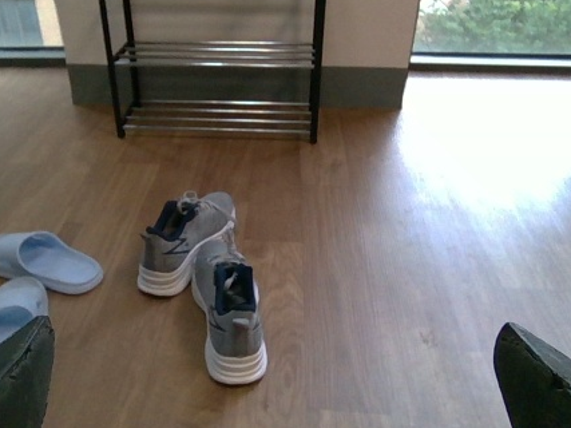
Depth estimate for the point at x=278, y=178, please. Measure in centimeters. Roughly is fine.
~123 centimeters
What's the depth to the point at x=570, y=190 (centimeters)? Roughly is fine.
~123 centimeters
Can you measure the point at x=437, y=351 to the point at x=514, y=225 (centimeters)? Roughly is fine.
~42 centimeters
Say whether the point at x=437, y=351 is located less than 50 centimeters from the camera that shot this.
No
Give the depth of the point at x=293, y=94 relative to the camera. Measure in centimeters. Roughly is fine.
~154 centimeters
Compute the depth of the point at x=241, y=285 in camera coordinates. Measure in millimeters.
~744 millimeters
